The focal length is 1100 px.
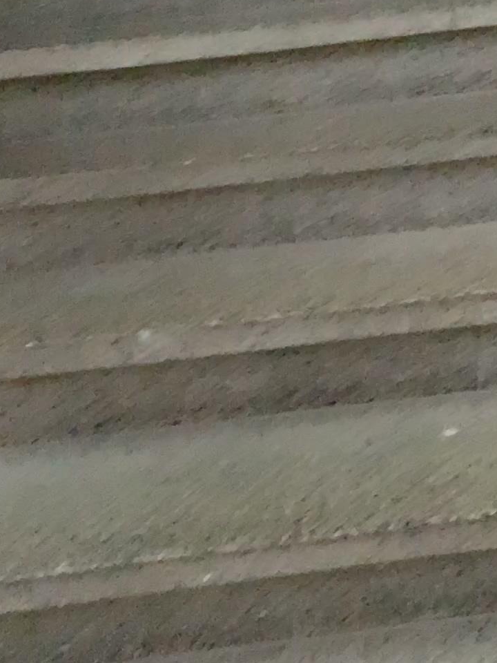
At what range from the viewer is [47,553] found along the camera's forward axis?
1.28m

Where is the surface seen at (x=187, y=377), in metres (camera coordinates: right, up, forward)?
(-0.08, -0.06, 1.54)

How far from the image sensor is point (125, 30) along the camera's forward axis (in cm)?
210

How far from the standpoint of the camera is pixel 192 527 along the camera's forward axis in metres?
1.31

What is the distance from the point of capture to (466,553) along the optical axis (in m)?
1.29

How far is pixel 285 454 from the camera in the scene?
4.77 ft

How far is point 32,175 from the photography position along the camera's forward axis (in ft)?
5.89

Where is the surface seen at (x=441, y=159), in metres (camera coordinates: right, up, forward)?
(0.30, 0.27, 1.75)

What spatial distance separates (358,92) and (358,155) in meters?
0.22

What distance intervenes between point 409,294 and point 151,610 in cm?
55

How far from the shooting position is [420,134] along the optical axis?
5.90 feet

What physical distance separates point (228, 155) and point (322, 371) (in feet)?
1.43

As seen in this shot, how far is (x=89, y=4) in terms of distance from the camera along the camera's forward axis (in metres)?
2.18

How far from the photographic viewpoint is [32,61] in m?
1.97

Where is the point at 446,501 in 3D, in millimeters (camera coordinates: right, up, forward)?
(233, -201, 1298)
